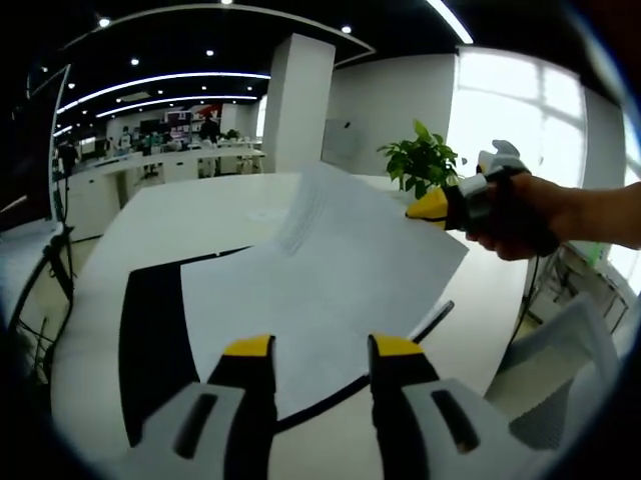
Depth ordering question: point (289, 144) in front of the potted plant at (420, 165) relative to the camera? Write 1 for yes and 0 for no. 0
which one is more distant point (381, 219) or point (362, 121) point (362, 121)
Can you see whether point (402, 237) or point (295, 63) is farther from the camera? point (295, 63)
